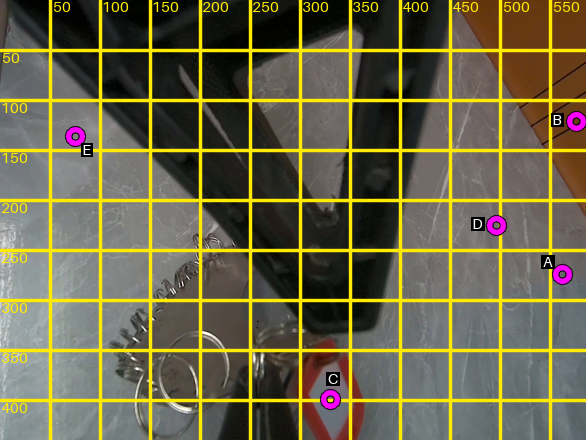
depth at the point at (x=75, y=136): 9.0 inches
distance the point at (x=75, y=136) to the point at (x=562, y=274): 21.6 inches
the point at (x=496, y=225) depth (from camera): 16.2 inches
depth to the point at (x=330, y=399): 4.1 inches
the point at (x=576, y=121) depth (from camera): 21.4 inches
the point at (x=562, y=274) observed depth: 16.8 inches
